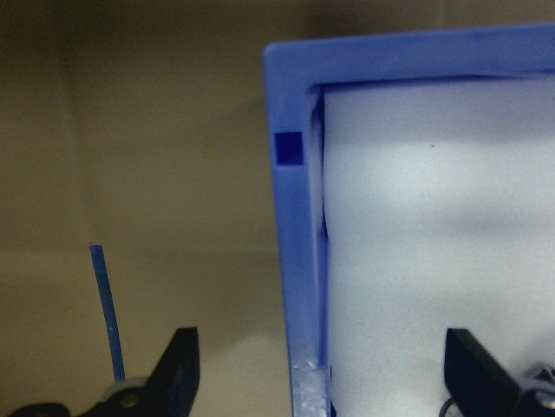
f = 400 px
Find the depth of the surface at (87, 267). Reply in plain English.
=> It's roughly 30.4 cm from the lens.
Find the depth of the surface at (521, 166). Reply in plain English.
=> It's roughly 22.7 cm from the lens.
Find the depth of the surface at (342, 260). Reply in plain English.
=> It's roughly 25.4 cm from the lens.
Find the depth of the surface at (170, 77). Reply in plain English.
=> It's roughly 25.4 cm from the lens.
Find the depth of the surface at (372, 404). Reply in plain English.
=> It's roughly 28.4 cm from the lens.
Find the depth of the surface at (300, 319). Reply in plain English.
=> It's roughly 13.9 cm from the lens.
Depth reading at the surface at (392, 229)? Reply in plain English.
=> 24.5 cm from the camera.
